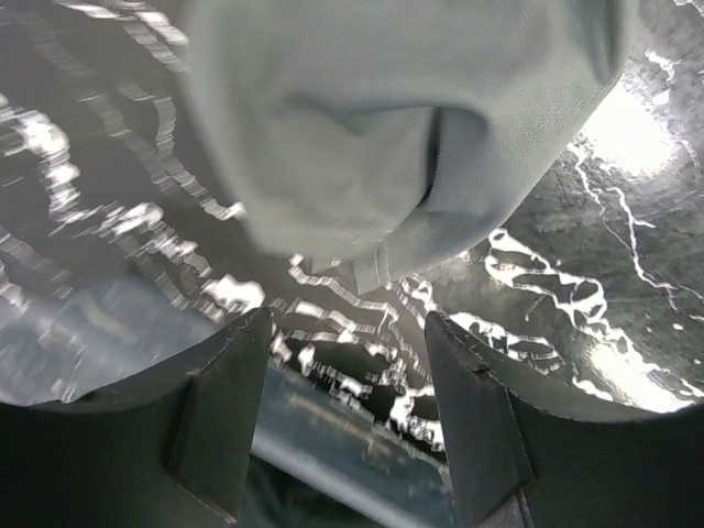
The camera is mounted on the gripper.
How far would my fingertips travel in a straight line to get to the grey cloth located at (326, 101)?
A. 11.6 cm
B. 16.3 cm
A. 11.6 cm

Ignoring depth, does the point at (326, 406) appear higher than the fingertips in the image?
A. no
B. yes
A. no

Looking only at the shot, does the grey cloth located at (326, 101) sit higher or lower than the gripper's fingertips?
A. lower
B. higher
B. higher

